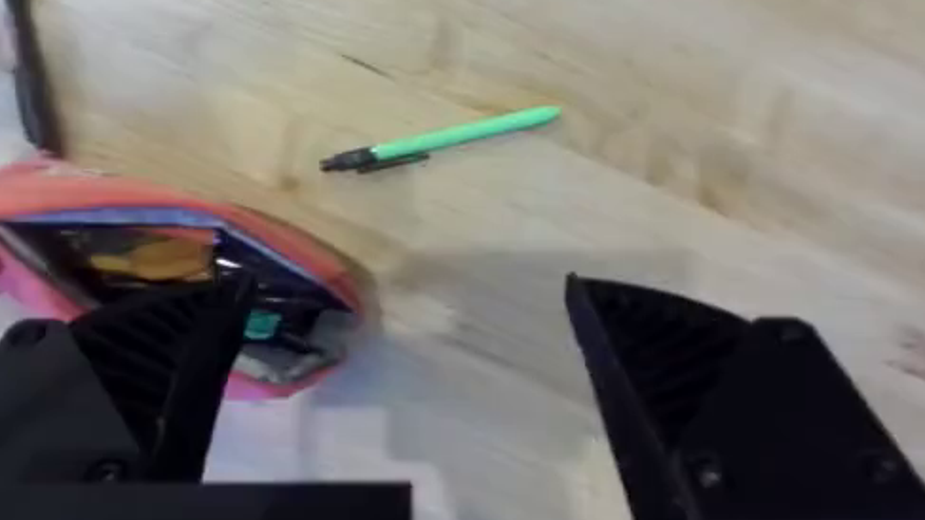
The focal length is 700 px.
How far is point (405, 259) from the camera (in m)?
0.415
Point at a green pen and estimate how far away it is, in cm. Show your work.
Location: (441, 137)
Edges: (321, 170), (559, 114)
Apparent size = sqrt((559 - 321)^2 + (170 - 114)^2) = 244 px
Actual size ≈ 14.6 cm
Distance from the camera = focal length * actual size / apparent size = 700 * 14.6 / 244 = 41.9 cm
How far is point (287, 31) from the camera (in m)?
0.424
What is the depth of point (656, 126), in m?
0.422
